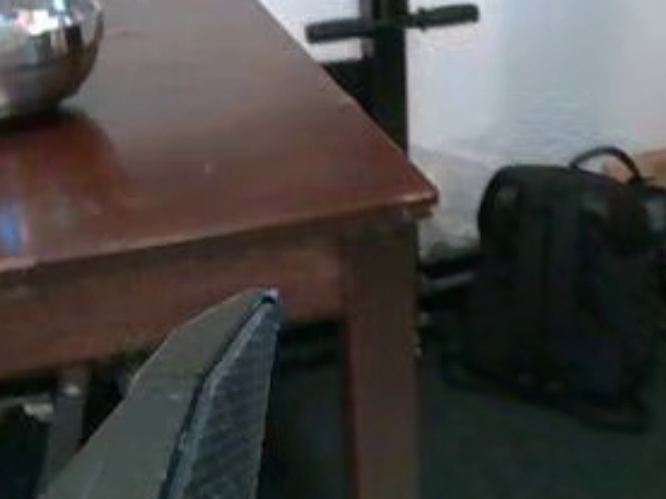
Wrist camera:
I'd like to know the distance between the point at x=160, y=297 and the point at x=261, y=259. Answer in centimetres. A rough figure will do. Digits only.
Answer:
6
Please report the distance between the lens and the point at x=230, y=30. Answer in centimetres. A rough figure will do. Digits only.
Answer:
88
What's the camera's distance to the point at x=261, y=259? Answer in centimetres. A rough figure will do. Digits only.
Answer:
52
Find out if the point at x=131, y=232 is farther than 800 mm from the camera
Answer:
no
